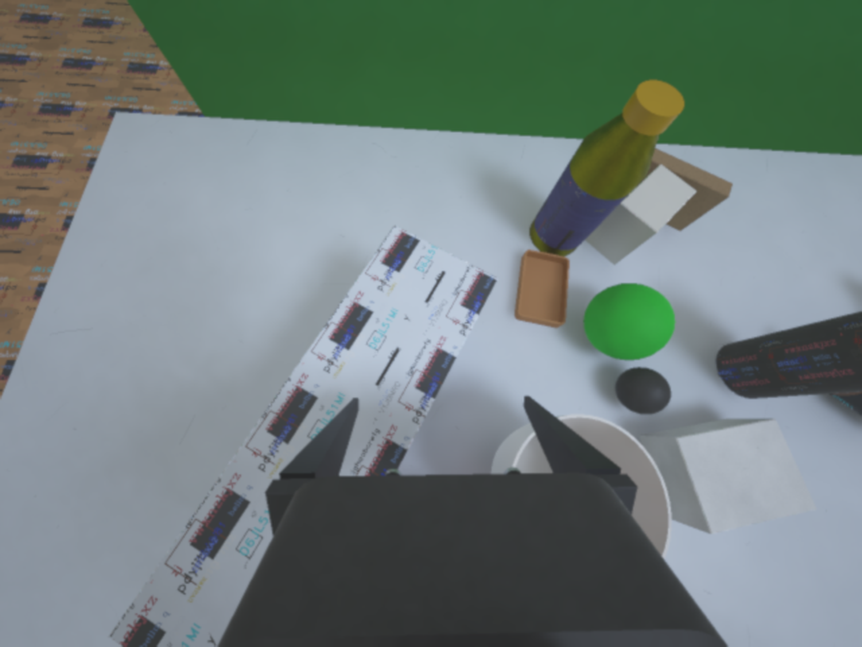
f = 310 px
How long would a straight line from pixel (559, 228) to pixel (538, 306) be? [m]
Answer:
roughly 0.074 m
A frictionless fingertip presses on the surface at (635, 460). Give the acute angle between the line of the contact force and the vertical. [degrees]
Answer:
roughly 88 degrees
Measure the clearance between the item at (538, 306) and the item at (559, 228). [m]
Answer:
roughly 0.005 m
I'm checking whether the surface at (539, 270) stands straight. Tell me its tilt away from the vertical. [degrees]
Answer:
roughly 90 degrees
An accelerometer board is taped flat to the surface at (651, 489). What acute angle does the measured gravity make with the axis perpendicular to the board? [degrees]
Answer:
roughly 89 degrees
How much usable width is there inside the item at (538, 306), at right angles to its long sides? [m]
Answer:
roughly 0.042 m
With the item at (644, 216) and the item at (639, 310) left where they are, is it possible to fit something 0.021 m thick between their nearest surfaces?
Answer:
yes
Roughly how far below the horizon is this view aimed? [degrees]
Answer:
roughly 72 degrees
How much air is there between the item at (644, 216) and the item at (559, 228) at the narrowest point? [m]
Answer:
roughly 0.006 m
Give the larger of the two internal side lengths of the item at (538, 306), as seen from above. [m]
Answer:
roughly 0.068 m
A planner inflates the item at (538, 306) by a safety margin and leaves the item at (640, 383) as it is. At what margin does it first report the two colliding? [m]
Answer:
roughly 0.063 m
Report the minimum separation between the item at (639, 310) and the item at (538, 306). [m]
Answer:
roughly 0.015 m
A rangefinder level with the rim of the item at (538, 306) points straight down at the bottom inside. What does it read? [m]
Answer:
roughly 0.010 m
